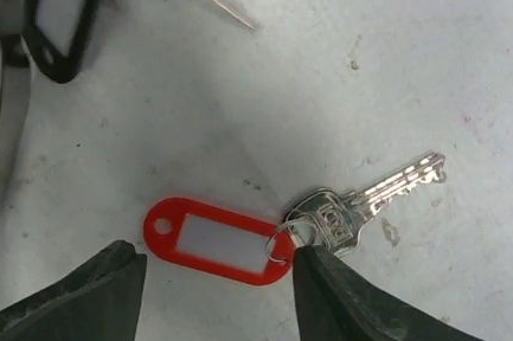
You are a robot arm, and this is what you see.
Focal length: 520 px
<question>whats the distance to the black-framed tag seen at (57, 29) from the gripper fingers
Report lengths in millimetres.</question>
<answer>roughly 75 millimetres</answer>
<question>What is the projected distance from the fingertips to the red-tagged key along the approach direction, in millimetres?</question>
<answer>roughly 11 millimetres</answer>
<question>sideways offset the red-tagged key vs gripper
Report lengths in millimetres.</question>
<answer>5 millimetres to the left</answer>
